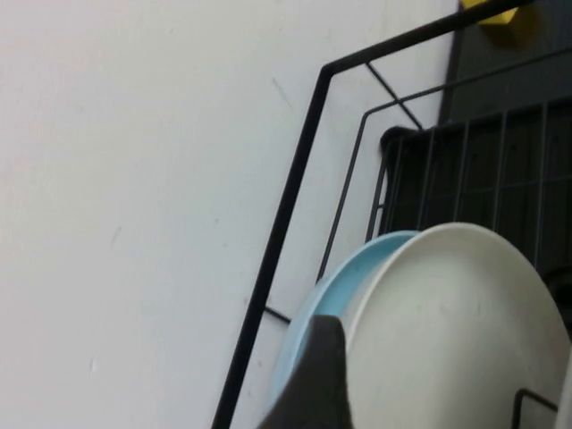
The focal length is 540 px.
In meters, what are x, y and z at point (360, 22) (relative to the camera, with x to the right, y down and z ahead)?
(0.066, -0.170, 0.463)

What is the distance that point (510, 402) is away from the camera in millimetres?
294

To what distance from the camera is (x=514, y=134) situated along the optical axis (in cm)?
41.8

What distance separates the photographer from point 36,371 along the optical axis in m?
0.264

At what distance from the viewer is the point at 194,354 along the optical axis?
1.066 ft

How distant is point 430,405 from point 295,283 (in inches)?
5.55

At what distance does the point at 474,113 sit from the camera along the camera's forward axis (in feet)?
1.613

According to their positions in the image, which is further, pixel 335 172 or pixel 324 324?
pixel 335 172

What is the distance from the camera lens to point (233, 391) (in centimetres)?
33.4

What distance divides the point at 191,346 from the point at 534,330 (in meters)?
0.195

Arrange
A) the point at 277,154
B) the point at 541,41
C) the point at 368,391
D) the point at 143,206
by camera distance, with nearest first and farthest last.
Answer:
the point at 368,391 → the point at 143,206 → the point at 277,154 → the point at 541,41

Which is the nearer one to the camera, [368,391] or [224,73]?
[368,391]

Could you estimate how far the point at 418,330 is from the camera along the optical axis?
27.3 cm

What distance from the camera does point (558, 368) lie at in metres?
0.300

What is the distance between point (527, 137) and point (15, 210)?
0.350 m

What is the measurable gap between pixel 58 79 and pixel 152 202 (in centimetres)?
8.1

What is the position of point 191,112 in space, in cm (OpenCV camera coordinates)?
(-5.7, -6.8, 33.7)

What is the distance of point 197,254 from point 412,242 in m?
0.141

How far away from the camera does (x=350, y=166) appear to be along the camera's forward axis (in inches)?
17.45

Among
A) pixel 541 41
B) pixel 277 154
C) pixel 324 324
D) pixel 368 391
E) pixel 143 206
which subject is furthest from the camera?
pixel 541 41

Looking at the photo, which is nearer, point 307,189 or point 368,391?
point 368,391

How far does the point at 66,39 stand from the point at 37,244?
0.109 meters

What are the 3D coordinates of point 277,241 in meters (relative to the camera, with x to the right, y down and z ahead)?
(-0.004, 0.014, 0.371)
